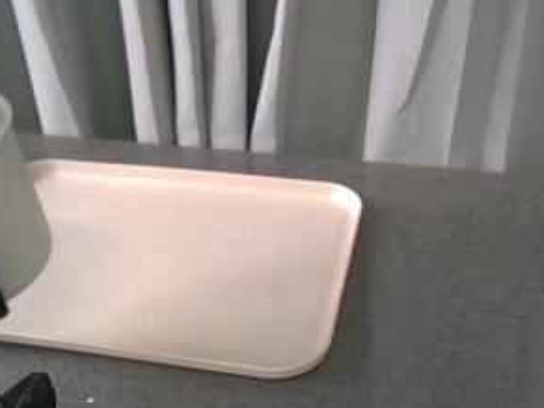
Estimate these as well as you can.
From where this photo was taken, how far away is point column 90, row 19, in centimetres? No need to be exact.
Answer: Depth: 71 centimetres.
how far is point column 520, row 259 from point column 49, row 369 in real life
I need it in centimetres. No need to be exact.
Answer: My estimate is 34 centimetres.
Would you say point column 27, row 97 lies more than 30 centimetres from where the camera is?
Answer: yes
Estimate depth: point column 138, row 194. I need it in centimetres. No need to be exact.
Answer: 64 centimetres.
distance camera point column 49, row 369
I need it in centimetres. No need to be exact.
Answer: About 46 centimetres.
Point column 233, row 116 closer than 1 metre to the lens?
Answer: yes
